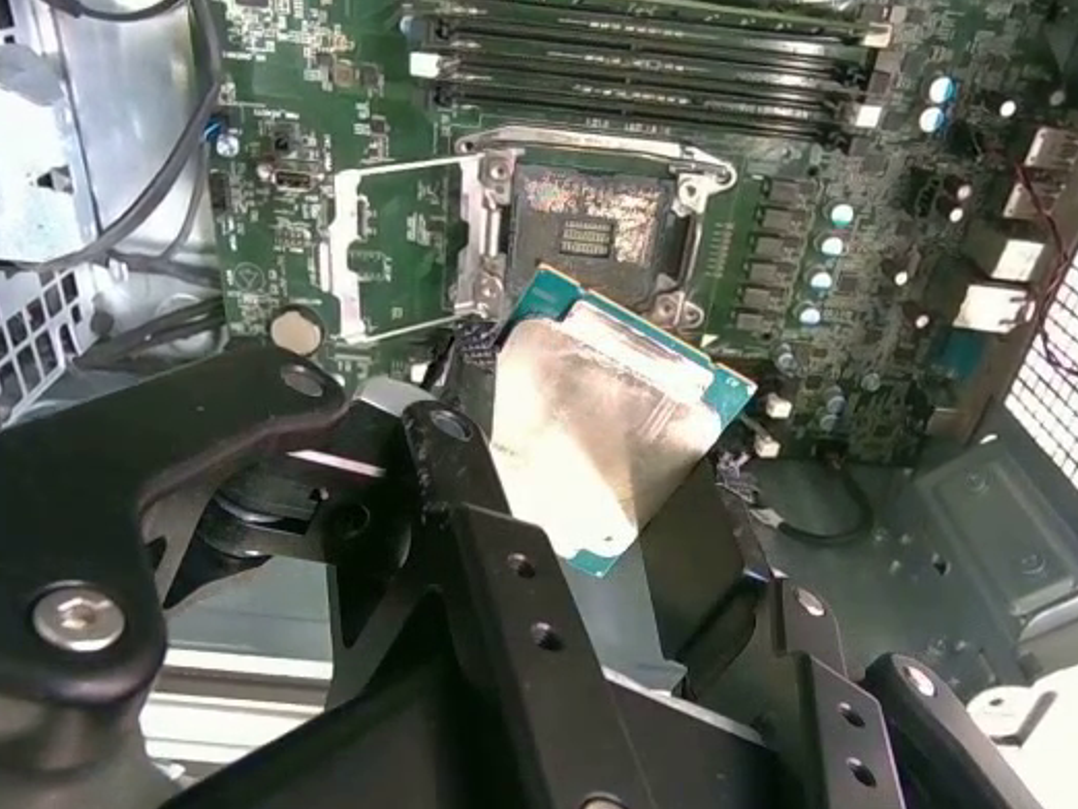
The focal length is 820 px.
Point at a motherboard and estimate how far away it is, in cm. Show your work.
Location: (763, 166)
Edge pixels: (217, 227), (1033, 227)
Size in pixels = 1033 − 217 = 816 px
Physical size ≈ 30.0 cm
Distance = focal length × physical size / size in pixels = 820 × 30.0 / 816 = 30.1 cm
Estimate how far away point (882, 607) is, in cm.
29.7
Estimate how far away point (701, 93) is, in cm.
28.2
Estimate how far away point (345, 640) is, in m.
0.109
